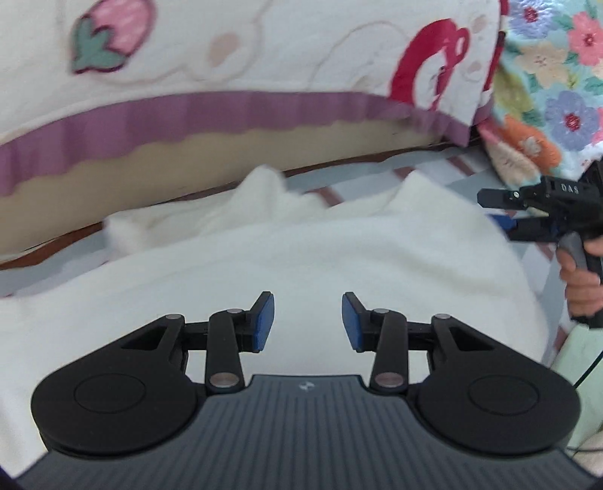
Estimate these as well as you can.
viewer distance to the quilt at (264, 49) (cm)	22.6
the surface at (403, 72) to the surface at (172, 178) depth separation (cm)	5.8
the surface at (165, 62) range from camera (cm)	18.4
